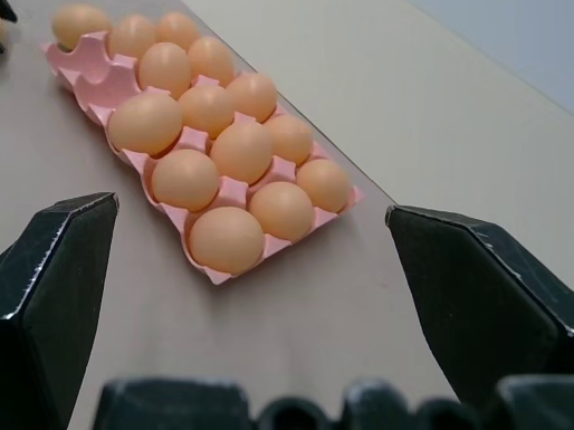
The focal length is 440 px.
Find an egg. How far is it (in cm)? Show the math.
Position in the image: (225, 242)
Edges: (192, 227), (261, 250)
Size in the image = sqrt((261 - 192)^2 + (250 - 227)^2) = 73 px
True size ≈ 4.1 cm
Distance from the camera = focal length * true size / size in the image = 440 * 4.1 / 73 = 24.7 cm
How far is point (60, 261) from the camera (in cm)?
6.7
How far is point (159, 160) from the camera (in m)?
0.284
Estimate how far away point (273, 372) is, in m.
0.237
